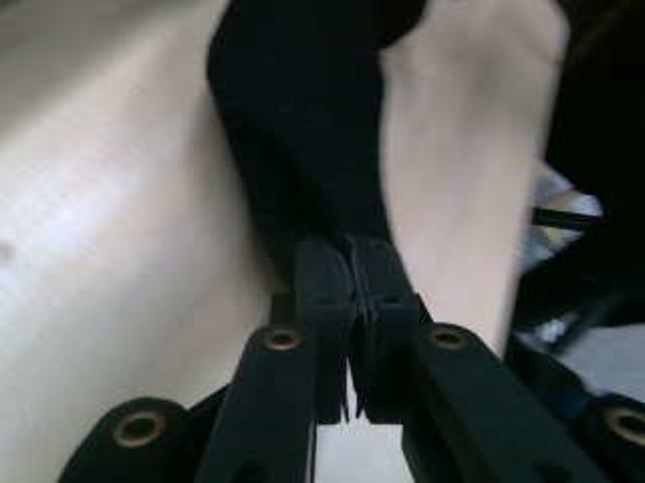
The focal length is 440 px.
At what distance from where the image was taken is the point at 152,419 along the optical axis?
0.191 ft

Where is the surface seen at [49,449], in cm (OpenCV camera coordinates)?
(-5.8, 4.4, 8.9)

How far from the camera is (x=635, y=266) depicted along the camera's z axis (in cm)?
35.3

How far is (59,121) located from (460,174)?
16.2 centimetres

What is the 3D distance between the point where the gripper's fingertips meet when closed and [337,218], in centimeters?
1.3

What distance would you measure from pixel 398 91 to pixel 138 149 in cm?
12.4

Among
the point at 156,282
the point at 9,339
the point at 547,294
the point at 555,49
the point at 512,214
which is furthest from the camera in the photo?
the point at 547,294

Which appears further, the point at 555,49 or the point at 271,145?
the point at 555,49

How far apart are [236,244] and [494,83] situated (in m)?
0.20

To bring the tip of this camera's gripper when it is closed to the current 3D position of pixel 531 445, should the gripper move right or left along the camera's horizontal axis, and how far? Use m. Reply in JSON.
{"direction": "right", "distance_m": 0.019}

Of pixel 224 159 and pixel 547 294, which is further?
pixel 547 294

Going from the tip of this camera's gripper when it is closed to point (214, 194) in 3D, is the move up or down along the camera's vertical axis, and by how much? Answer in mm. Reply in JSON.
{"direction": "up", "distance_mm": 22}

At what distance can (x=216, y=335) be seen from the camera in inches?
4.62

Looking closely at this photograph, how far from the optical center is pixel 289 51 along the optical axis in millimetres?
158

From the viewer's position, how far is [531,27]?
313 millimetres

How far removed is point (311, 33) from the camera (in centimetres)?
16.9

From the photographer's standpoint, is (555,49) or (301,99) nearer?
(301,99)

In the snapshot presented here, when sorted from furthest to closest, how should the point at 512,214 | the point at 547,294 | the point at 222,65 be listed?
the point at 547,294 > the point at 512,214 > the point at 222,65

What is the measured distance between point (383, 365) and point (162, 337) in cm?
6.3

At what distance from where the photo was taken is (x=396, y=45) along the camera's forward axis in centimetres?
21.3

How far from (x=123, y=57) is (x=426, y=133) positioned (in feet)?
0.42

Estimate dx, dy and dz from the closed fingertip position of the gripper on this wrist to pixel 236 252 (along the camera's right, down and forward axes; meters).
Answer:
(-0.029, -0.004, 0.014)

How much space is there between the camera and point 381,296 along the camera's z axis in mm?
76

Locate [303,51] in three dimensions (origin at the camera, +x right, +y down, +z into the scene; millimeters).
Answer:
(-7, -71, 162)

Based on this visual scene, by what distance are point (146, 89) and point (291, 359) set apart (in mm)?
106

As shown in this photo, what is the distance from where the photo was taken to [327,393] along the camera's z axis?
7.3cm

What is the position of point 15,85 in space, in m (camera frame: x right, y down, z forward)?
(-0.081, -0.041, 0.110)
